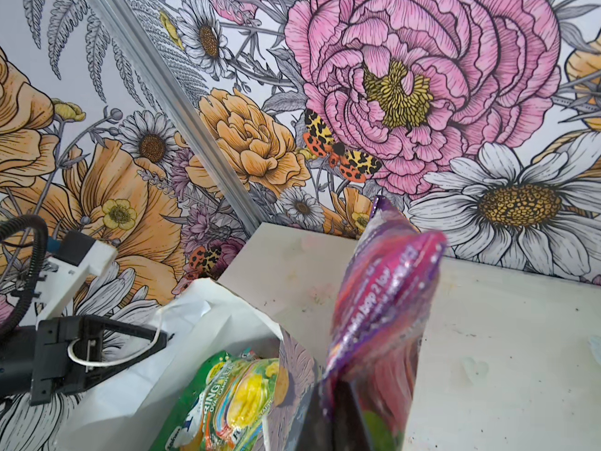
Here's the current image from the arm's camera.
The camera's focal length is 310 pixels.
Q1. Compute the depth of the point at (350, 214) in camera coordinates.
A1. approximately 65.1 cm

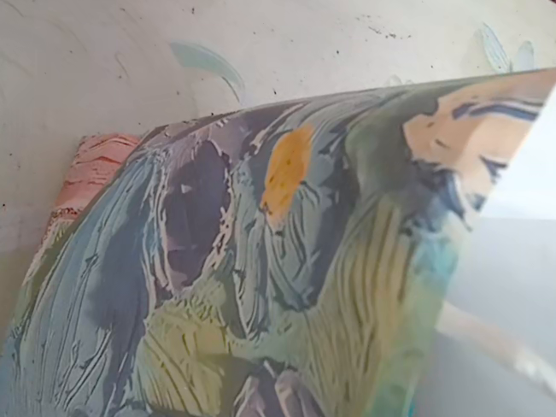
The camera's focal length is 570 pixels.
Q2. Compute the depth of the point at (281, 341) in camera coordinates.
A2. approximately 11.5 cm

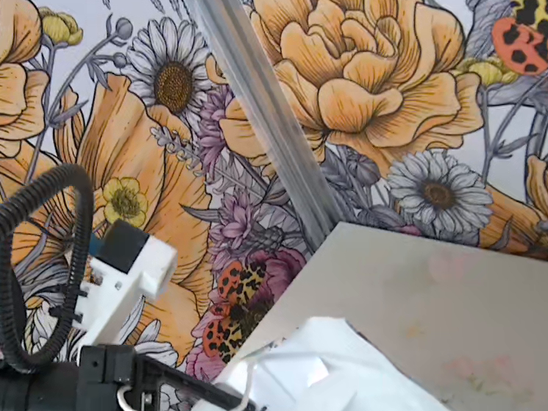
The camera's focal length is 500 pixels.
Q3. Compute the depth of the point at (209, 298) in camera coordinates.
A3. approximately 68.6 cm

